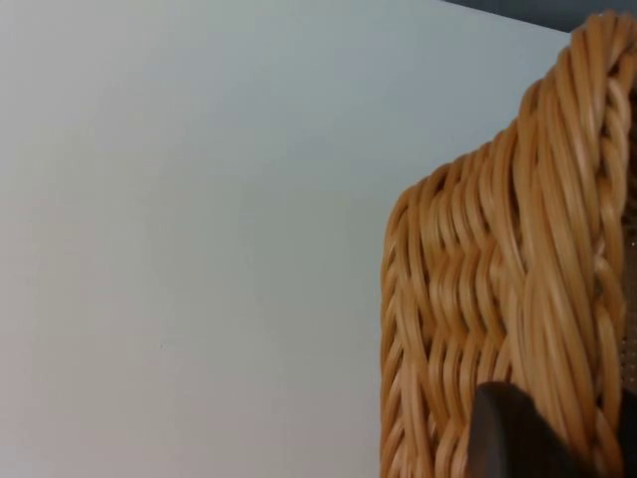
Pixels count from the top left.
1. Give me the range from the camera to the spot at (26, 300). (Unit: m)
0.265 m
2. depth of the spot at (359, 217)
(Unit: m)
0.368 m
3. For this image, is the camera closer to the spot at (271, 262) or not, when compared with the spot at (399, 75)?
Yes
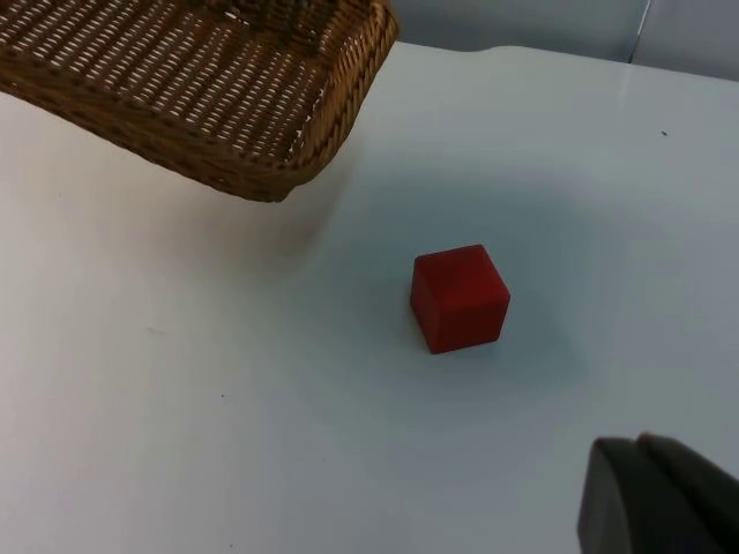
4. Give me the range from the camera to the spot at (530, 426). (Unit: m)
0.448 m
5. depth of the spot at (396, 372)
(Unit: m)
0.473 m
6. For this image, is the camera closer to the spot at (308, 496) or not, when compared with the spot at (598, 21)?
Yes
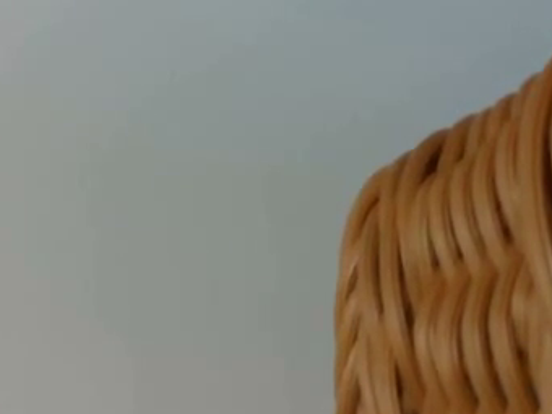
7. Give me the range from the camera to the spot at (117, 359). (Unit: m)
0.305 m
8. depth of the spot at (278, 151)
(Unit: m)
0.361 m
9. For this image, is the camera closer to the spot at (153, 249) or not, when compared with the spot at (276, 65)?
Yes
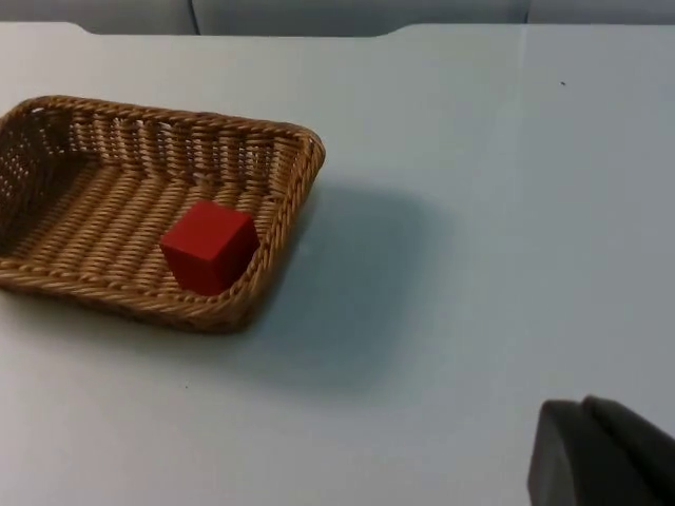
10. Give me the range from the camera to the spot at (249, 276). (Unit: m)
0.437 m
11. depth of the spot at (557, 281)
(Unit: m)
0.492 m
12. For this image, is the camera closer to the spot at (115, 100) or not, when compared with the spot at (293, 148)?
No
